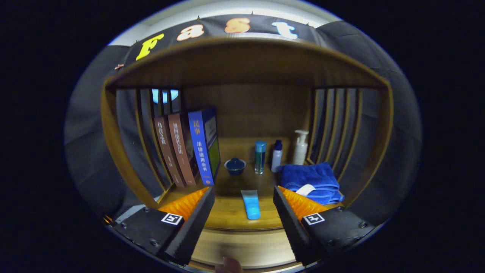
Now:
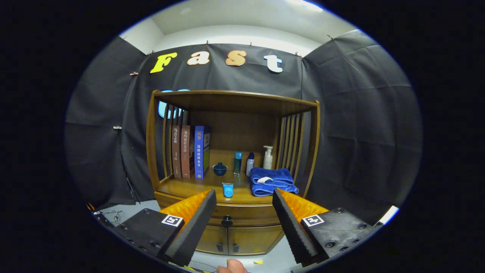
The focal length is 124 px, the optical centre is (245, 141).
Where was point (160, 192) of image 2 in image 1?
hidden
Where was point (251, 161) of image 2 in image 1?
[279, 153]
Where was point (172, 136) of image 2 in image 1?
[157, 135]
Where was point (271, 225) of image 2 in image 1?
hidden
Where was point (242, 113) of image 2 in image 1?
[259, 85]
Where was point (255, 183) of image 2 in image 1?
hidden
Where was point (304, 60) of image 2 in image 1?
[319, 31]
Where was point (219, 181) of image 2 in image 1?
[236, 186]
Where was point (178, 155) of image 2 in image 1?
[172, 159]
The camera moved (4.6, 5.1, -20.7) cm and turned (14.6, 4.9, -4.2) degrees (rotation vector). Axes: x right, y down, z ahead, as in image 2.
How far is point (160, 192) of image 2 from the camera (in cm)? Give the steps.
Match in image 1: hidden, so can't triangulate
Depth by eye ≈ 32.8 cm
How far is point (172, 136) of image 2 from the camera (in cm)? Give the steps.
Match in image 1: (157, 135)
Lens distortion: too large to triangulate
Depth by eye ≈ 46.6 cm
